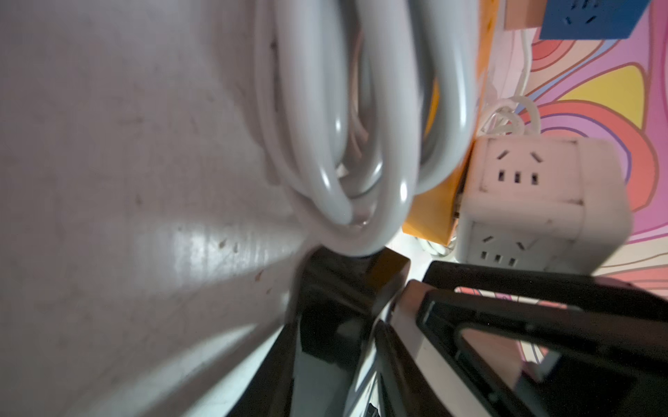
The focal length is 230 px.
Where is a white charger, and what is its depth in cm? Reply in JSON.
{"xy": [546, 216], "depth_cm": 9.7}
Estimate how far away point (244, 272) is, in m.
0.077
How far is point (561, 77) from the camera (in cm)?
42.4
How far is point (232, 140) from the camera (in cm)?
6.1
